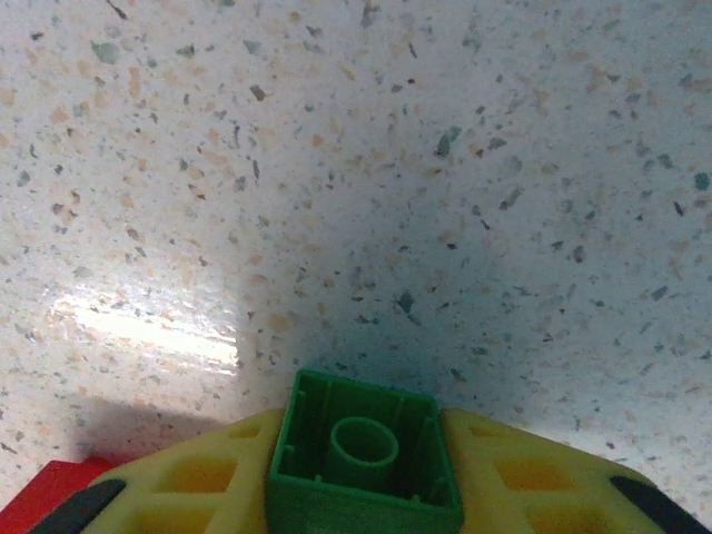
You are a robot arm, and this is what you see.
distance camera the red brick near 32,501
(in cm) 9.1 centimetres
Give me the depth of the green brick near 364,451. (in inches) 3.3 inches
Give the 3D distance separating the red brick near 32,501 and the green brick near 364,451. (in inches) 2.8 inches
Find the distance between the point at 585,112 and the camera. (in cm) 7.6 centimetres
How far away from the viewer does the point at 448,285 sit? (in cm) 8.8 centimetres
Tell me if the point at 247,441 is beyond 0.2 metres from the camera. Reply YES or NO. NO
